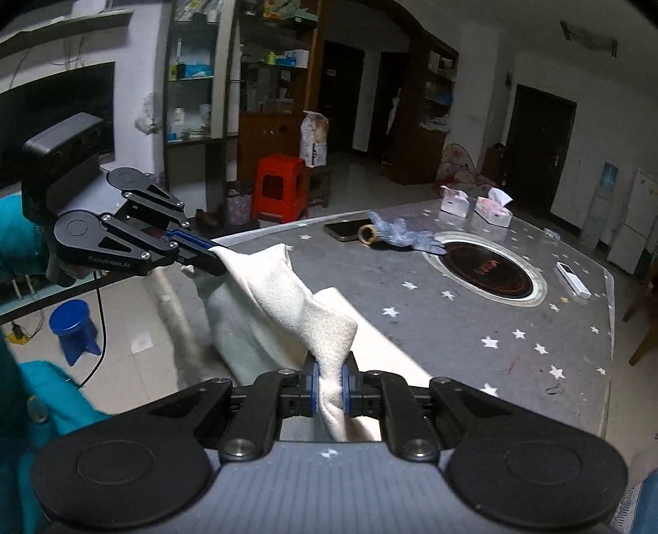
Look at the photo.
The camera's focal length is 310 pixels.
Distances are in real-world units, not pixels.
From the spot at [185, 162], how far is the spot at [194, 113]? 38.1 cm
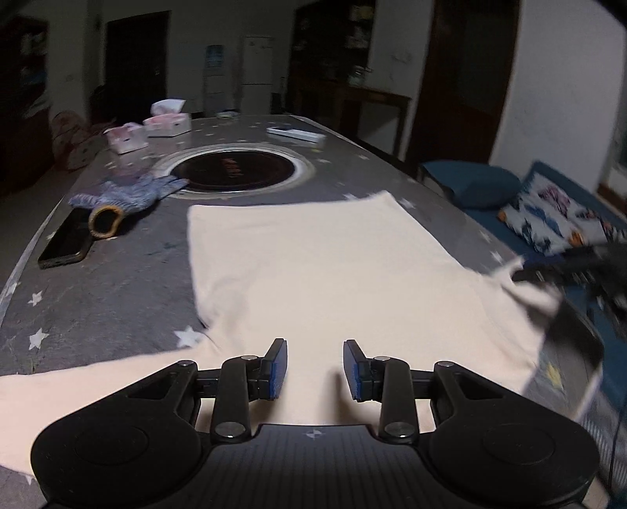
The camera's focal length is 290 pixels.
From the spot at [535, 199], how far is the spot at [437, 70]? 145.2 cm
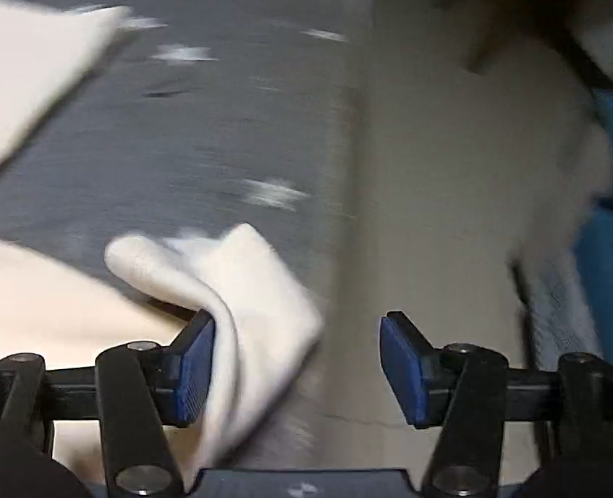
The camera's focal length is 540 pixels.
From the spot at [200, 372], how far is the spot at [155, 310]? 6.3 cm
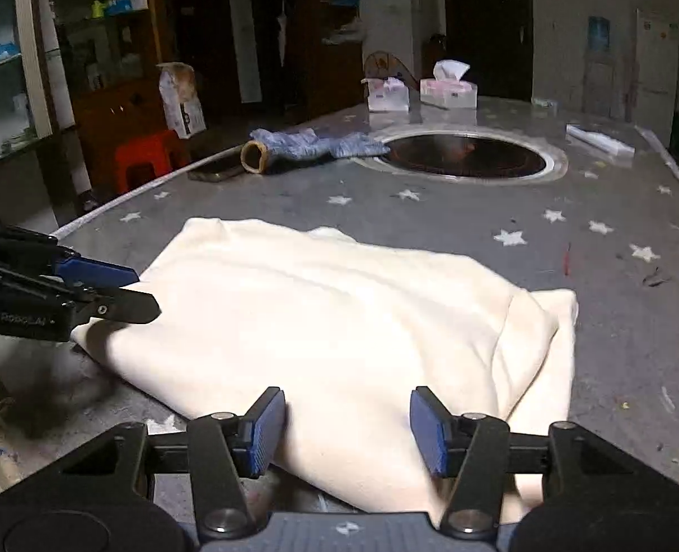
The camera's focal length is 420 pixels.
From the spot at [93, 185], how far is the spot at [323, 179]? 183.8 cm
